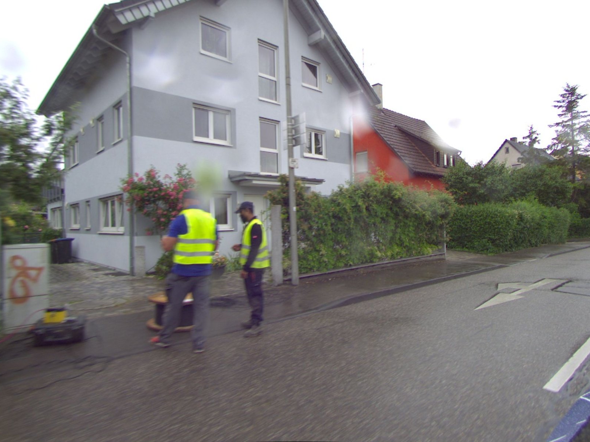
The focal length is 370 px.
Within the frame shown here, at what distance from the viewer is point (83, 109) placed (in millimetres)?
5151

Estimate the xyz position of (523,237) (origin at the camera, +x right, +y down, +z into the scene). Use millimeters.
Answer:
(10571, 718, 16812)

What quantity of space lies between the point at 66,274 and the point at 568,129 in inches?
1646

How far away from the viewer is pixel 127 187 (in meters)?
9.92

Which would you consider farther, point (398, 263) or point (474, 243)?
point (474, 243)

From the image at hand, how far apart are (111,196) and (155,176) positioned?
12.8 feet

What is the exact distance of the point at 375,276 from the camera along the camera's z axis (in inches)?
386

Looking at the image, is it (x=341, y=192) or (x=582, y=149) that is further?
(x=582, y=149)

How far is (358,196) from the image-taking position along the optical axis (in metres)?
9.24

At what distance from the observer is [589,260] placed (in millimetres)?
13386

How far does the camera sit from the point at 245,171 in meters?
13.3

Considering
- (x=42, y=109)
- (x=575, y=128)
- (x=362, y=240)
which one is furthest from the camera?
(x=575, y=128)

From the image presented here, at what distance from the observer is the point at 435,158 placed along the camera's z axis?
23021 mm

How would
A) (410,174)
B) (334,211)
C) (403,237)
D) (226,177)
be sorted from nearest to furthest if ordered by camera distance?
1. (334,211)
2. (403,237)
3. (226,177)
4. (410,174)

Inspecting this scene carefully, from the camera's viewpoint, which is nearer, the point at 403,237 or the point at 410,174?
the point at 403,237

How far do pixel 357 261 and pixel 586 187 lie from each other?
113 ft

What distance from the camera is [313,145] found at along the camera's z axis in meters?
15.7

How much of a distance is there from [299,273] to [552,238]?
1976cm

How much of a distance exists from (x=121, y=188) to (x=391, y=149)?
1583 centimetres

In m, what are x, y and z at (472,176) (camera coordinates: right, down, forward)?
(8.27, -1.97, 16.91)

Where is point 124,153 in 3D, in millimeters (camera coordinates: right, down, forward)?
(-5292, -2034, 11400)

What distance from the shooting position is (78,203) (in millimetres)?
16230

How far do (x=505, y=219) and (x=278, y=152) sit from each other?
33.0ft
